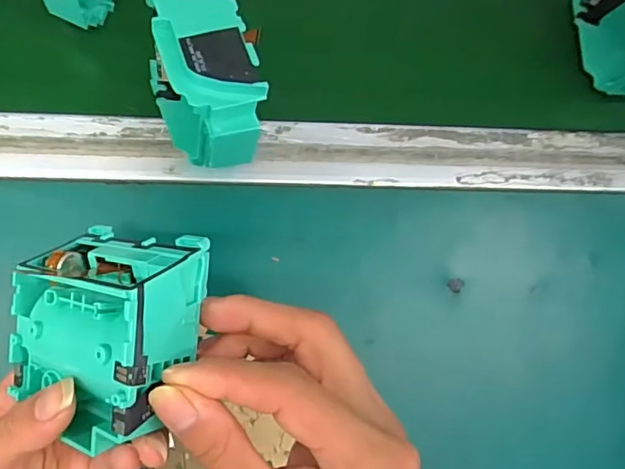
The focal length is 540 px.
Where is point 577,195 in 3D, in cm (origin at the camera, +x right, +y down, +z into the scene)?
(15.5, -2.4, 36.6)

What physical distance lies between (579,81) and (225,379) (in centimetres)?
32.1

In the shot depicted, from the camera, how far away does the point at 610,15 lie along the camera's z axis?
0.377 m

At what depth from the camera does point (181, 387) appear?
0.575ft

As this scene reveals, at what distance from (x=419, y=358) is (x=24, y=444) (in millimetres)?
233

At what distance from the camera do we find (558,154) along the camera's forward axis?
1.210 feet

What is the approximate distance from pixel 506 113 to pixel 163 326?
0.316m

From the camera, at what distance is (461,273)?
343 millimetres

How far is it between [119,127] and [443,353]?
0.234 meters

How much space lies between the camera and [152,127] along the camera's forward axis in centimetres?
30.8

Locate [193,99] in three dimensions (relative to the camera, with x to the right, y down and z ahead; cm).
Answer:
(-5.7, -6.2, 24.4)

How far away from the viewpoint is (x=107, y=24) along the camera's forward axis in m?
0.314

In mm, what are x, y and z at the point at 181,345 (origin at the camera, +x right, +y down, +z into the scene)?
(-49, 41, 192)

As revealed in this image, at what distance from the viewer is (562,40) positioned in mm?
387

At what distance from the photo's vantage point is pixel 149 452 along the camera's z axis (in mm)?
181

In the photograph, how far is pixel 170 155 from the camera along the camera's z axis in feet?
1.004
